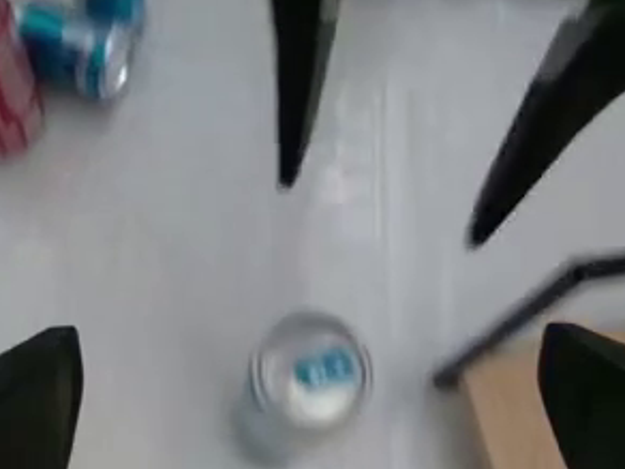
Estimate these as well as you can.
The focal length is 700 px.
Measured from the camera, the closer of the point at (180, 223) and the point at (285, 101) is the point at (285, 101).
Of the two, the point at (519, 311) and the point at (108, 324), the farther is the point at (108, 324).
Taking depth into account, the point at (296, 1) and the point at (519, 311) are 19.0 centimetres apart.
